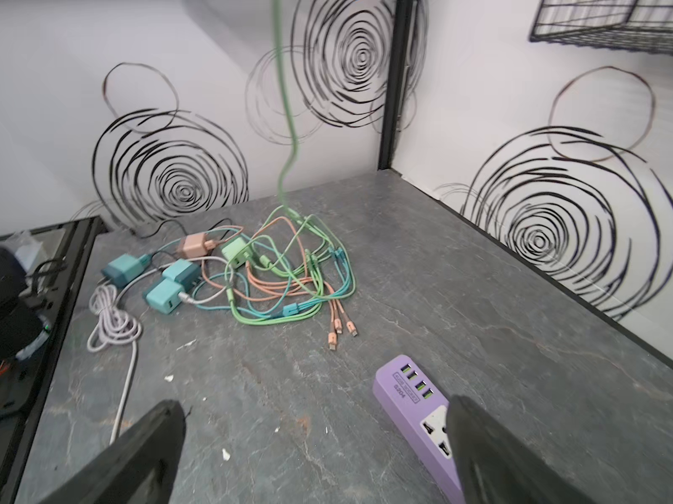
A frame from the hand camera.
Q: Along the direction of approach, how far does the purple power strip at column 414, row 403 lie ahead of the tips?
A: About 5.1 in, forward only.
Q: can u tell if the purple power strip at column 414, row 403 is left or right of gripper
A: From what I can see, right.
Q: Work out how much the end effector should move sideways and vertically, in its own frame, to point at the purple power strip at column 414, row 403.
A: The gripper should go 4.1 in to the right and 6.9 in down.
